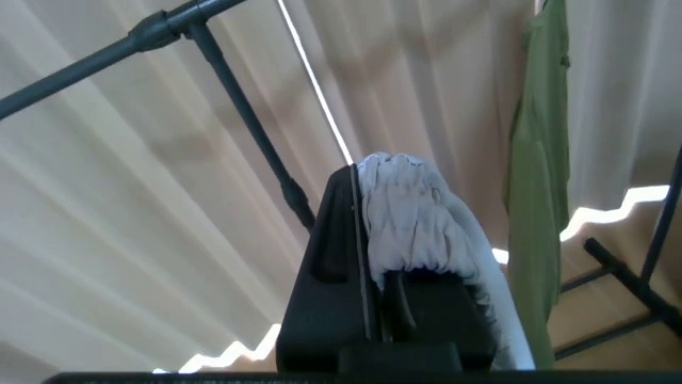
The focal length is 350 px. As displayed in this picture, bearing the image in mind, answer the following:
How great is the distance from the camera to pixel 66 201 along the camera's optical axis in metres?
0.646

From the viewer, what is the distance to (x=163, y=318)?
867mm

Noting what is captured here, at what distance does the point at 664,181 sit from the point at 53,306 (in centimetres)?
156.2

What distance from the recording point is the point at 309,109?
2.037ft

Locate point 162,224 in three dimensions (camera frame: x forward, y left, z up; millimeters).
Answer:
(707, 358, -66)

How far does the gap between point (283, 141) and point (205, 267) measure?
0.366 meters

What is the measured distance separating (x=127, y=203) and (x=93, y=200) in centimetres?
6.0

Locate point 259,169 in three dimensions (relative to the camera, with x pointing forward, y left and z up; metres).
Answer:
(0.681, 0.154, 0.045)

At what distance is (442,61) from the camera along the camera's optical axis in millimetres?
630

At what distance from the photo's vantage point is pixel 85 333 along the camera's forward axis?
2.795 feet

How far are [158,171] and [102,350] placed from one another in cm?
59.1

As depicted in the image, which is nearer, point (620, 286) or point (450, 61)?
point (450, 61)

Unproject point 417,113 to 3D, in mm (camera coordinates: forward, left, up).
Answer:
(673, -153, 152)

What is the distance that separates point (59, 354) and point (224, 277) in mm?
493

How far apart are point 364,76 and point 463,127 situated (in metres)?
0.245

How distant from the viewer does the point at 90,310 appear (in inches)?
32.01

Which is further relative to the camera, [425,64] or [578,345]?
[578,345]

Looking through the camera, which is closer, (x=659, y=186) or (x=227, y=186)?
(x=227, y=186)

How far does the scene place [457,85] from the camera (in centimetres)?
66.2

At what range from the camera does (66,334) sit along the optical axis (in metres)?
0.844

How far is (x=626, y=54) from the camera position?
2.296 ft
